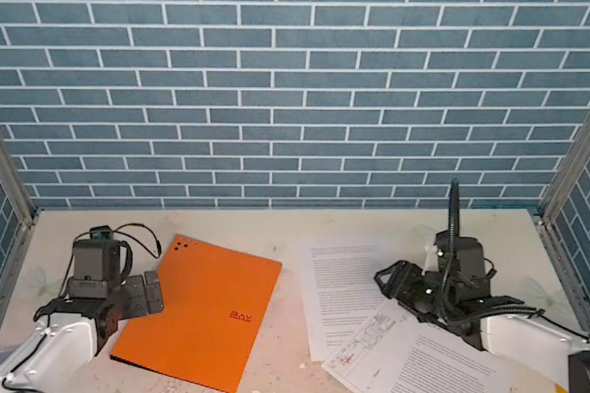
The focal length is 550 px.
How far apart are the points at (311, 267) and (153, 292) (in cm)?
39.1
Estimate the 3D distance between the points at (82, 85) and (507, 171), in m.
0.908
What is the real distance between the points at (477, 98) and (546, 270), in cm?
39.1
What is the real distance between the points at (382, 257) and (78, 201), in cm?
70.2
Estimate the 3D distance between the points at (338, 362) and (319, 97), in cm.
50.5
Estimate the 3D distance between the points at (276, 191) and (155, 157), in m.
0.276
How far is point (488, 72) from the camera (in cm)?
101.1
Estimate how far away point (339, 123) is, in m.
1.101
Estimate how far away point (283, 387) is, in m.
0.962
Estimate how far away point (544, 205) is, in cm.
127.3
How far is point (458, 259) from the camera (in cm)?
76.8
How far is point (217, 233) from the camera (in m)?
1.198
